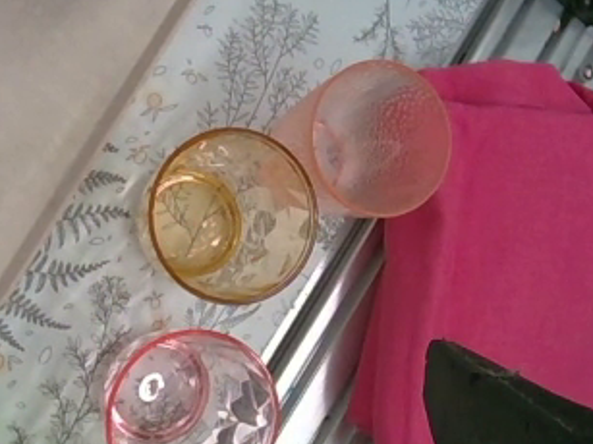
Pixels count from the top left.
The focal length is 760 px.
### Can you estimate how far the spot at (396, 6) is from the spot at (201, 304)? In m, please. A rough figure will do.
0.23

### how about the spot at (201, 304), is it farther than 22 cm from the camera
Yes

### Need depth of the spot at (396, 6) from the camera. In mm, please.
500

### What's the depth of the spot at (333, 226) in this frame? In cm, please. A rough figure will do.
48

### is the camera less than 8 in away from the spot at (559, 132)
No

